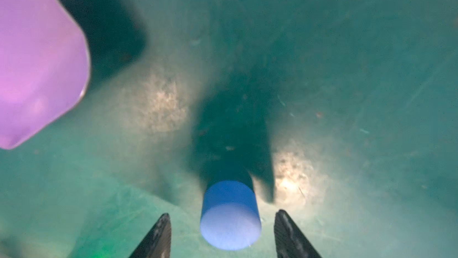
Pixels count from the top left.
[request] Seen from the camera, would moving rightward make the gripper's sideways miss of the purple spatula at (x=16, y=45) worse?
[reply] yes
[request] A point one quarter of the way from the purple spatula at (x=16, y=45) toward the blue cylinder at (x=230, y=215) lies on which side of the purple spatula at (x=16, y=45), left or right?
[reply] right
